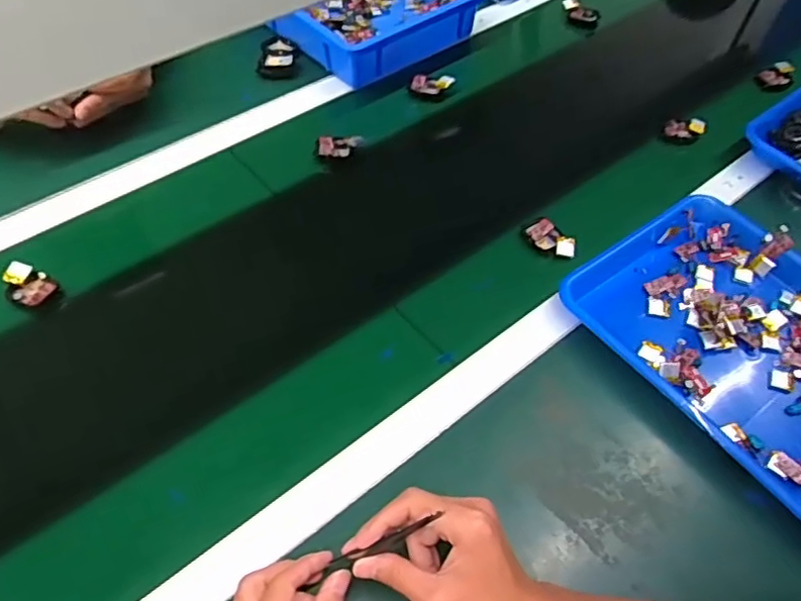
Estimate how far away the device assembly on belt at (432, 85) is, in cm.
80.8
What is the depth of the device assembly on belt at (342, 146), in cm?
72.7
